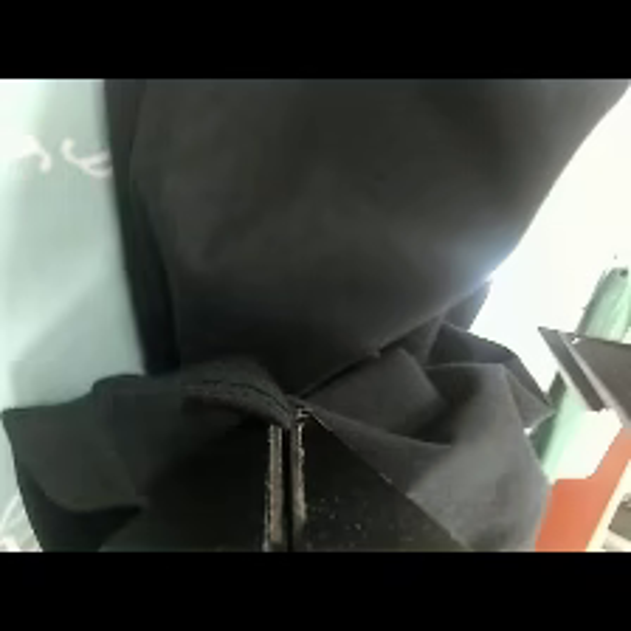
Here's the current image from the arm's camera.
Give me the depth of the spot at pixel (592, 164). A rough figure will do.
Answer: 23 in
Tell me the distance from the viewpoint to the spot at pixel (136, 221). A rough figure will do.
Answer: 7 in
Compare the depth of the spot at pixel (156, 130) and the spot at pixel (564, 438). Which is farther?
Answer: the spot at pixel (564, 438)
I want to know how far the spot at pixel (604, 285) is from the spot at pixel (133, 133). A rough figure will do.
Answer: 32 in
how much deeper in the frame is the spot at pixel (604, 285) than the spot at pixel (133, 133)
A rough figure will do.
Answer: 27 in
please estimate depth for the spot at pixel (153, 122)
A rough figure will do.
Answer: 7 in
